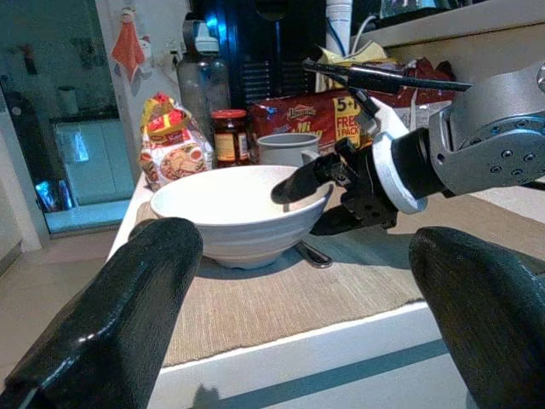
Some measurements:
(1) Is it the spot at x=209, y=22 or the spot at x=146, y=321 that's closer to the camera?
Solution: spot at x=146, y=321
(2) How far off is the spot at x=366, y=325 from whoever took this picture? Measure in centimetres. No need to be exact.
Solution: 23
(3) I want to know how far the spot at x=199, y=298 is from the camera. Measure in centimetres. No need to be exact.
Solution: 26
(4) Who's closer to the camera, the spot at x=312, y=311 or the spot at x=530, y=94?
Solution: spot at x=530, y=94
(5) How far away does the spot at x=249, y=162 sit from the point where this was shot? Measure in centimetres. No need to be exact.
Solution: 60
